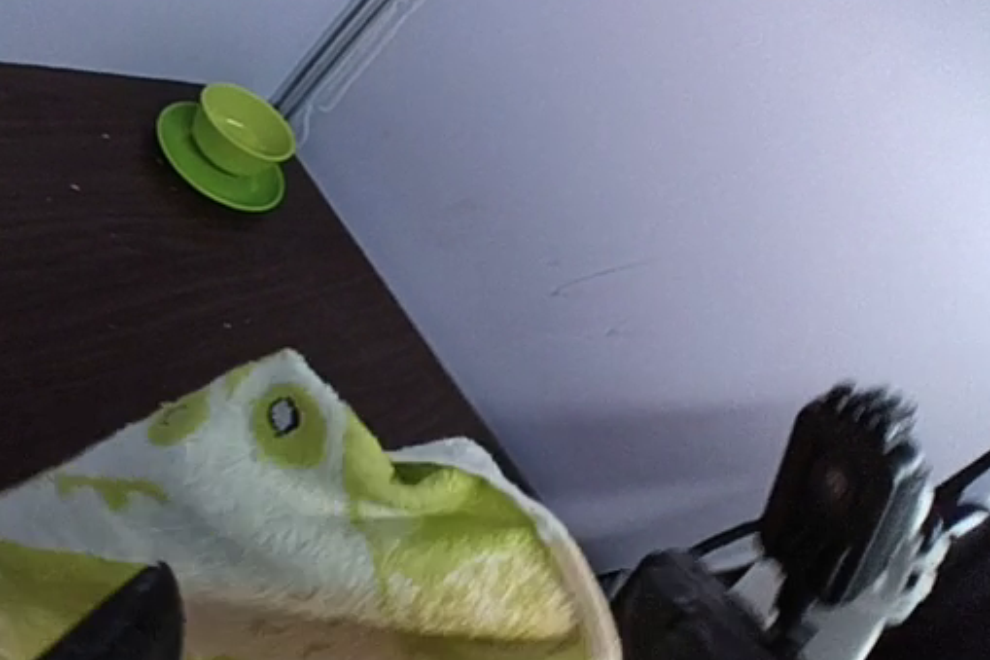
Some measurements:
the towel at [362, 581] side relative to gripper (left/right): Left
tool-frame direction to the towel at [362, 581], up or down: Down
